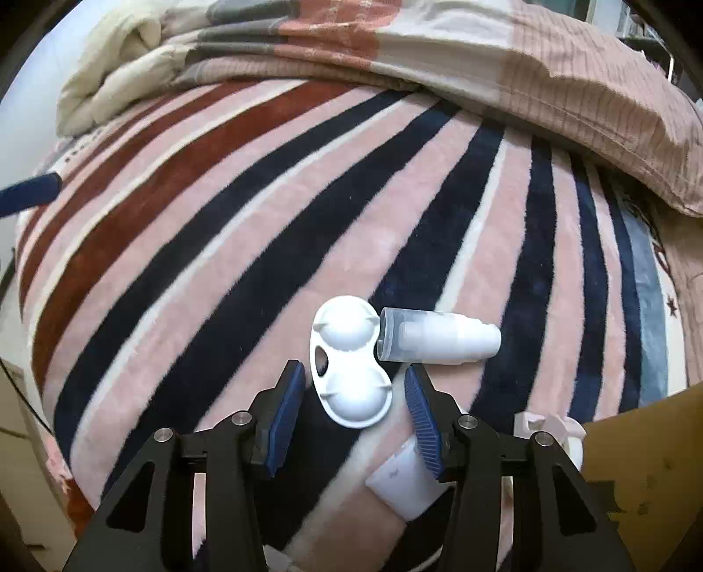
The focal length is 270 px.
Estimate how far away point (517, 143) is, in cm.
24.7
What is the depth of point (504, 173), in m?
0.206
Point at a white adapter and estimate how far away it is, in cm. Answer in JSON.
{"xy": [402, 482], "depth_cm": 9.1}
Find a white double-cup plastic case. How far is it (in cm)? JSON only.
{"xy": [350, 369], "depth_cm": 11.4}
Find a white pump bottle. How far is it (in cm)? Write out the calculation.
Position in the image: (439, 336)
Edge pixels: (437, 365), (441, 312)
Span in pixels = √((441 - 437)² + (365 - 312)²) = 53 px
Real span ≈ 2.4 cm
Depth = focal length × real span / span in pixels = 270 × 2.4 / 53 = 12.2 cm
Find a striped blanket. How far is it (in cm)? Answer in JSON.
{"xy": [219, 246], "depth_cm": 15.1}
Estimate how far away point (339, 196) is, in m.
0.173
